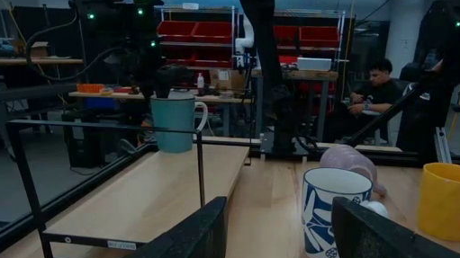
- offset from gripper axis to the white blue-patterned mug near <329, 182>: right by 7.7 centimeters; down by 9.2 centimeters
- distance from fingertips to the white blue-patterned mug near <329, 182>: 26.2 centimeters
